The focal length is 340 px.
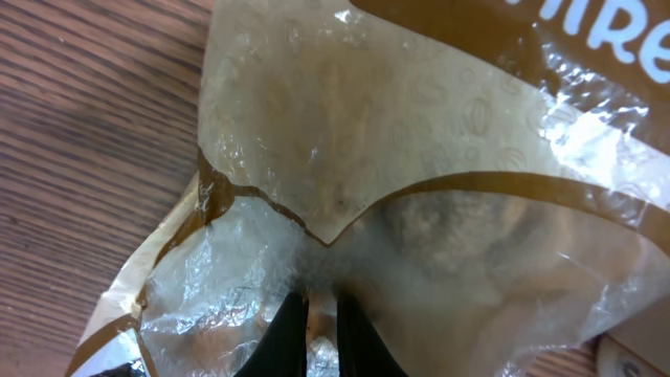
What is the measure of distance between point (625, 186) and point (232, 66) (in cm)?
12.9

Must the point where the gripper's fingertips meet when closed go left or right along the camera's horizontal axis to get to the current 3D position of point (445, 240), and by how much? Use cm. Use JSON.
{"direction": "right", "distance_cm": 3.5}

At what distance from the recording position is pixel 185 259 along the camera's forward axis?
0.355 ft

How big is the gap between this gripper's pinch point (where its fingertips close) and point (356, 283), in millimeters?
12

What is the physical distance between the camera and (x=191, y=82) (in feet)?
0.324

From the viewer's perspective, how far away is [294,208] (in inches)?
4.13

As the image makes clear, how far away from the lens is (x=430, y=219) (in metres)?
0.105

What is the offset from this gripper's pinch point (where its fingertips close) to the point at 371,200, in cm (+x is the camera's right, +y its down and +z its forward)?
(1.2, -3.1, 1.0)

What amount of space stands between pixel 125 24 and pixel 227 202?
0.189 ft

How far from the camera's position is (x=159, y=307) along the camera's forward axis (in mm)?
112

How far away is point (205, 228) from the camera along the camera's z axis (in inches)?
4.17

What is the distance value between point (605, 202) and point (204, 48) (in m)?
0.134

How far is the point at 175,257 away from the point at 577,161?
0.434ft

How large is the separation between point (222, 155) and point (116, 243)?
4.9 centimetres

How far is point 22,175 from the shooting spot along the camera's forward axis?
0.347ft

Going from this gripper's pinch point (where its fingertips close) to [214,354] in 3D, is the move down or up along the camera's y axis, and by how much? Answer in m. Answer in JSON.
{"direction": "down", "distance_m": 0.019}

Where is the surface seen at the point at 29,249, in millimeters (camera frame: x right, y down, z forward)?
(-102, 21, 113)

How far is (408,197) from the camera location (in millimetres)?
106

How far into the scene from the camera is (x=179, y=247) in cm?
10.8

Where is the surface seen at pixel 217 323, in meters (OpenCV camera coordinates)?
(-0.037, 0.044, 0.108)

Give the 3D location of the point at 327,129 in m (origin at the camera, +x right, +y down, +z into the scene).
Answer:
(-0.002, -0.017, 0.102)

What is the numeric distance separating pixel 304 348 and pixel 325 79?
0.242 feet
